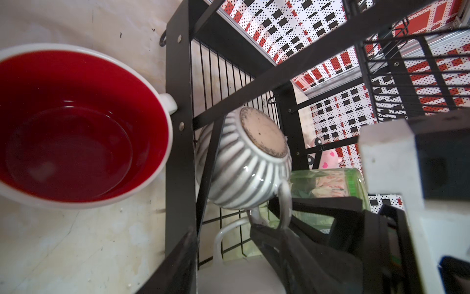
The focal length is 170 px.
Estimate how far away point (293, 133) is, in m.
0.386
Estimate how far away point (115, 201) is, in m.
0.089
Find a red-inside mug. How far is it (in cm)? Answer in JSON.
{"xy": [71, 127], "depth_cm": 13.4}
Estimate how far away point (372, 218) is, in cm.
12.4
